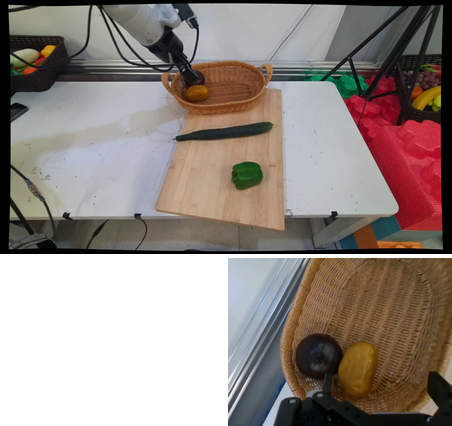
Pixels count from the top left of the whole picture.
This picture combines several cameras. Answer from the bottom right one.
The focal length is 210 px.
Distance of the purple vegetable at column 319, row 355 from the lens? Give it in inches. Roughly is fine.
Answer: Approximately 14 in.
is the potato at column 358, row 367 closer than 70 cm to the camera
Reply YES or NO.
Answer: YES.
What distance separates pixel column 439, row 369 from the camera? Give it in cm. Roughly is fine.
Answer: Approximately 28 cm.
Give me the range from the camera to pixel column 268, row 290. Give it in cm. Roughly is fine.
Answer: Approximately 50 cm.
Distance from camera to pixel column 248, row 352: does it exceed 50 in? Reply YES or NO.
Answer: NO.
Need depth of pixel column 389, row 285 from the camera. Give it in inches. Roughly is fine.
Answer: Approximately 16 in.
